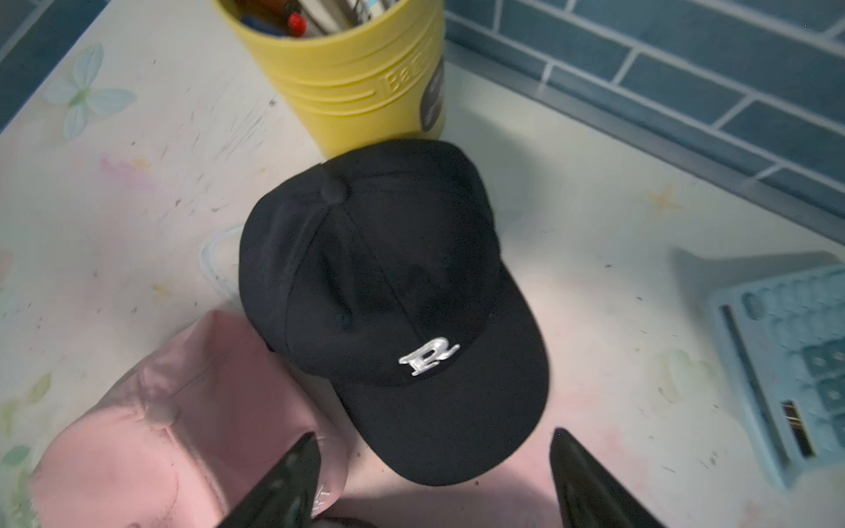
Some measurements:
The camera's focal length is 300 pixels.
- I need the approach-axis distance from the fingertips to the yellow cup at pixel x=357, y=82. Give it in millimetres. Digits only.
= 113
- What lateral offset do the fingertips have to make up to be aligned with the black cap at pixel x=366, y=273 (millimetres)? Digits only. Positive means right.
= -36
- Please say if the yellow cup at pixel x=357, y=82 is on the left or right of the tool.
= left
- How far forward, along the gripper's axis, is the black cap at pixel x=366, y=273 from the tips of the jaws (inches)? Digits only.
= 3.6
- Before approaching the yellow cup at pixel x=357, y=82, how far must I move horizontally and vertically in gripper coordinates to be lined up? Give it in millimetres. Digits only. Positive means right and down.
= [-37, -102]
